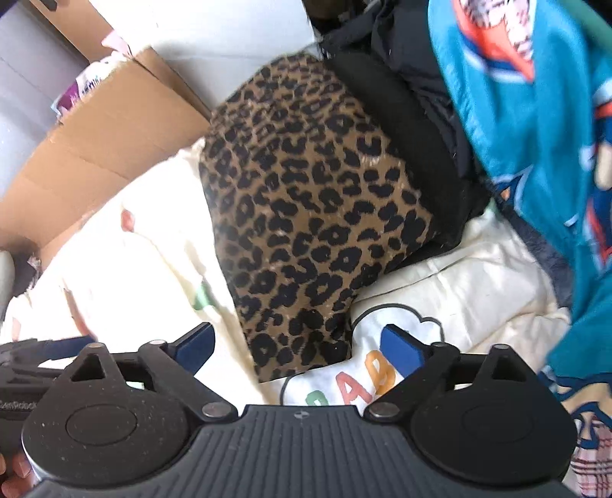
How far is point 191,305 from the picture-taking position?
0.329 meters

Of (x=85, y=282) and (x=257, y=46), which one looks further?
(x=85, y=282)

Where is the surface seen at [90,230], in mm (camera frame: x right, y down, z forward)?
(-452, -66, 482)

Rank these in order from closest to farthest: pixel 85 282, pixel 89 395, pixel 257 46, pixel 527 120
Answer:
pixel 89 395, pixel 527 120, pixel 257 46, pixel 85 282

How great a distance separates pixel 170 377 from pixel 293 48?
429 mm

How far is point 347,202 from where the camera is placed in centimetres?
26.0

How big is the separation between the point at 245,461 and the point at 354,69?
40.7 centimetres

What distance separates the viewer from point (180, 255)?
0.360m

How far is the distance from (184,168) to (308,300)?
28.6cm

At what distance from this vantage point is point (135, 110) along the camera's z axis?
1.072 ft

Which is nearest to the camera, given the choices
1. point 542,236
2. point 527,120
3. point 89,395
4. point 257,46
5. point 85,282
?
point 89,395

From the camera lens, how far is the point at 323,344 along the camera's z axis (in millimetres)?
261

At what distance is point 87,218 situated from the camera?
53.8 centimetres

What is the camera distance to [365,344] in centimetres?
26.1

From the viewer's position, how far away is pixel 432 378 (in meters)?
0.069

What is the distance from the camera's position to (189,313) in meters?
0.321

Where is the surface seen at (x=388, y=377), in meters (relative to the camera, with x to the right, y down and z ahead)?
(0.079, 0.110, 0.249)

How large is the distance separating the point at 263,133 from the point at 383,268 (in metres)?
0.187

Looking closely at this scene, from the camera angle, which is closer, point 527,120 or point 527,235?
point 527,120

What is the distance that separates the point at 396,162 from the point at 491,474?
263 millimetres

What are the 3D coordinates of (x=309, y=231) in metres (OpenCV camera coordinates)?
(0.004, -0.027, 0.261)

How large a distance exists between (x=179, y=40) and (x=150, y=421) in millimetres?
425

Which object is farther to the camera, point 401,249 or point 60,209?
point 60,209
